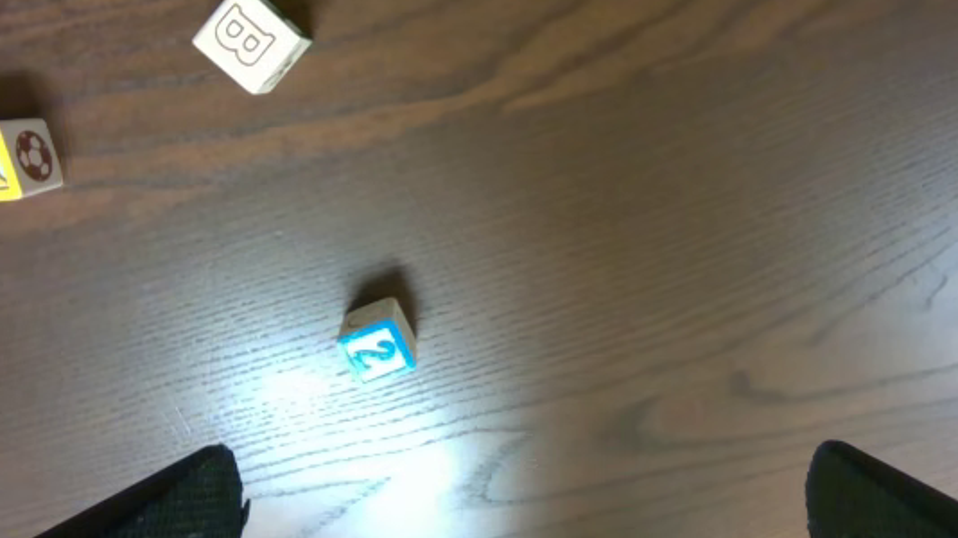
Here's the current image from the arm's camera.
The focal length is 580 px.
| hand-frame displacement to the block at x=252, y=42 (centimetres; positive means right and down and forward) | [-10.5, -6.0, 17.3] |
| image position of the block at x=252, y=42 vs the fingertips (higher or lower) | higher |
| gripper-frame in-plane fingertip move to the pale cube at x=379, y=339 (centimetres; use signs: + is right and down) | [-6.5, 7.1] |
